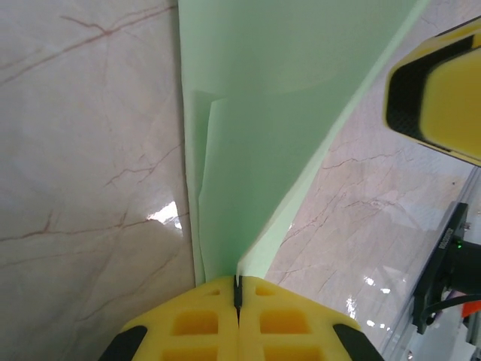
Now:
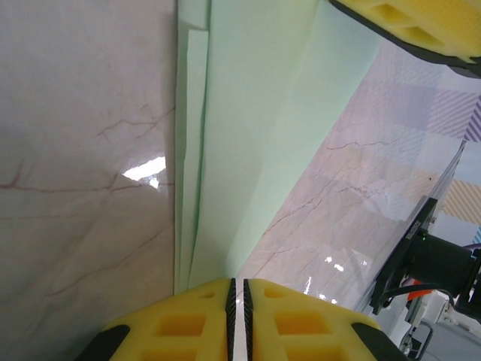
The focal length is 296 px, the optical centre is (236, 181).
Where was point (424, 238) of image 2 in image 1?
[459, 245]
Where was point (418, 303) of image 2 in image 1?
[478, 320]
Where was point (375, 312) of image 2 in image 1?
[420, 331]
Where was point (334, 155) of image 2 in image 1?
[332, 173]
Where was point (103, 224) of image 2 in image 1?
[118, 256]
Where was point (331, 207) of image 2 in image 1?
[340, 223]
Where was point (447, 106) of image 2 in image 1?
hidden
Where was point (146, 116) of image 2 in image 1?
[144, 163]
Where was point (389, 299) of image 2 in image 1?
[433, 315]
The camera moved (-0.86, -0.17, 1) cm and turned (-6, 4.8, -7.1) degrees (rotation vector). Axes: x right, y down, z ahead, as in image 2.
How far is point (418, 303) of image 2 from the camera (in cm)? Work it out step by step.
Same point in image 1: (478, 320)
Lens distortion: small
Without the rotation = (478, 320) rotated by (6, -4.8, 7.1) degrees = (415, 301)
Parallax in x = 415 - 418 = -3 px, too small to triangulate
Estimated depth ≈ 119.5 cm
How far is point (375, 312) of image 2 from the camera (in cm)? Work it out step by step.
Same point in image 1: (420, 331)
Lens distortion: small
Without the rotation = (420, 331) rotated by (6, -4.8, 7.1) degrees = (364, 306)
Parallax in x = 364 - 375 = -11 px
Pixels from centre = 364 - 236 = 128 px
Depth = (focal length × move right - pixels from centre × move ahead) / parallax = (296 × (-0.86) - 128 × 1) / (-11) = (-254.56 - 128) / (-11) = -382.56 / (-11) = 34.8 cm
